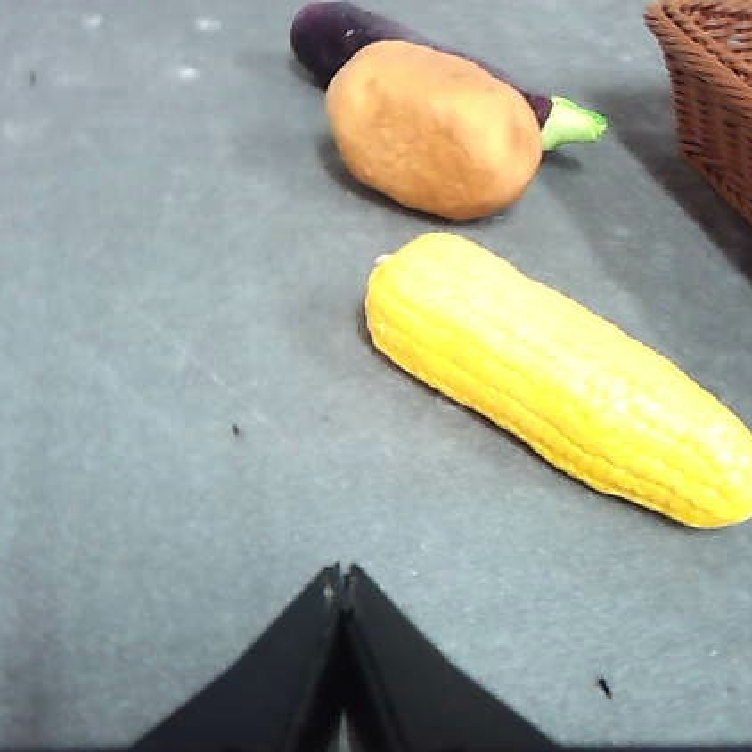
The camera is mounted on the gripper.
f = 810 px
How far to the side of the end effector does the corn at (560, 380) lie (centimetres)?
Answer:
6.3 centimetres right
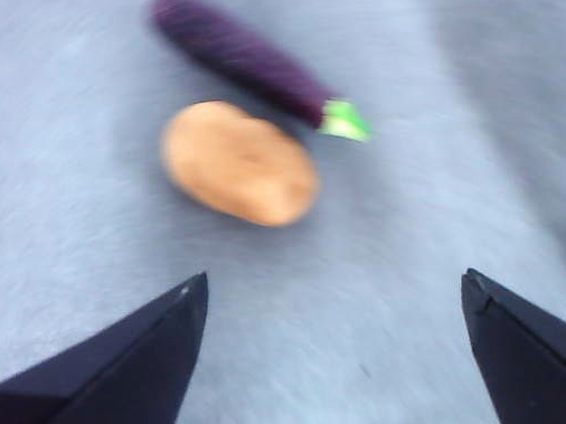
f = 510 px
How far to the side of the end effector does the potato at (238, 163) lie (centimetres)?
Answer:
5.7 centimetres left
